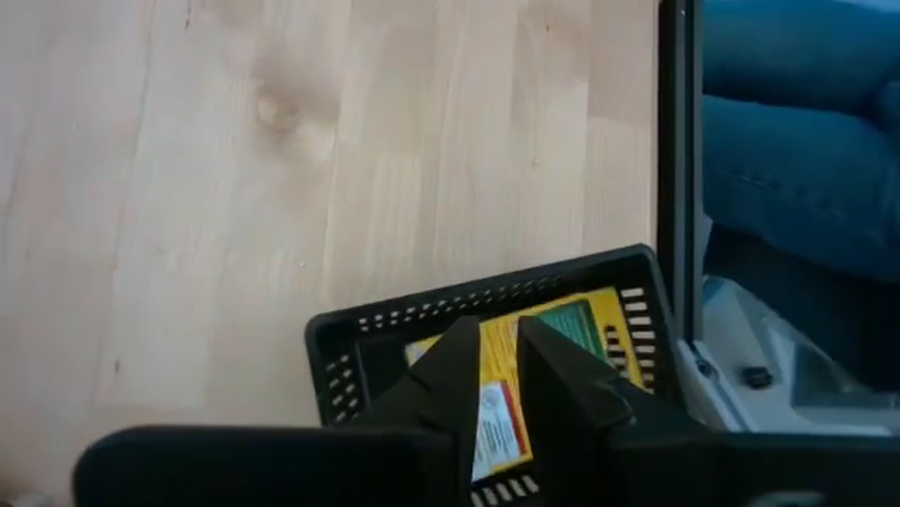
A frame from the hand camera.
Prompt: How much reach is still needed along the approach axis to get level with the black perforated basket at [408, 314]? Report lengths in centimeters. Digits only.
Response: 7.9

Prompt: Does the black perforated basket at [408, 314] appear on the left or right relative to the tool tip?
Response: left

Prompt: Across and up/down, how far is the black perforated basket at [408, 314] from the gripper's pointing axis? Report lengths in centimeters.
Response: left: 3.0, down: 3.4

